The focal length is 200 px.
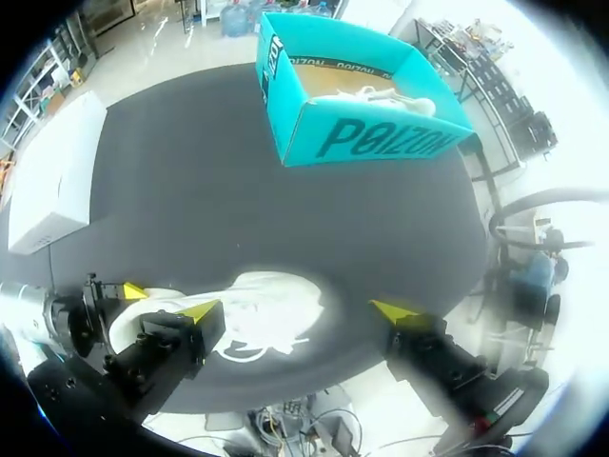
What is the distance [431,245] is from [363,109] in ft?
1.082

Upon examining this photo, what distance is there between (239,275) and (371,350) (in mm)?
278

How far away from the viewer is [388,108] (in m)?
0.196

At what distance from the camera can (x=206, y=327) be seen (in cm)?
7.9

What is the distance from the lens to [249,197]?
0.301m

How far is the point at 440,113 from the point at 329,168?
342mm

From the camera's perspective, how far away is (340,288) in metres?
0.313

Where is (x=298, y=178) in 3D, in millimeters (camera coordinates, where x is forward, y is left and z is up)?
(323, 0, 86)

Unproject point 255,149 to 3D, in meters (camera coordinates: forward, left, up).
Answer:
(0.313, 0.072, 0.136)

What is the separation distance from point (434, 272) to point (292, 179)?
1.192ft

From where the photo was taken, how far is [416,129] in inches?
9.87

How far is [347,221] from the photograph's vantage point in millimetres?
331

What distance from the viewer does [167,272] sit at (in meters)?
0.257

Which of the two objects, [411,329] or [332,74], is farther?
[332,74]

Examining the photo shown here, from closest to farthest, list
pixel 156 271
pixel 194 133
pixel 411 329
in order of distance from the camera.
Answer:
1. pixel 411 329
2. pixel 156 271
3. pixel 194 133

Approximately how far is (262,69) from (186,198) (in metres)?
0.273

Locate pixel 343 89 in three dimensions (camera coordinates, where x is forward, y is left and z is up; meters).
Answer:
(0.373, -0.106, 0.329)

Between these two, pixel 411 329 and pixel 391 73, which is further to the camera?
pixel 391 73

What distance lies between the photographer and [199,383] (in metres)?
0.237

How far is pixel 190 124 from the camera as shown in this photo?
0.964ft

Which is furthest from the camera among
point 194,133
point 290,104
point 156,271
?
point 194,133

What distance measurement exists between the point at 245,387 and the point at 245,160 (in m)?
0.382

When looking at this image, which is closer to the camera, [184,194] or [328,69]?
[184,194]
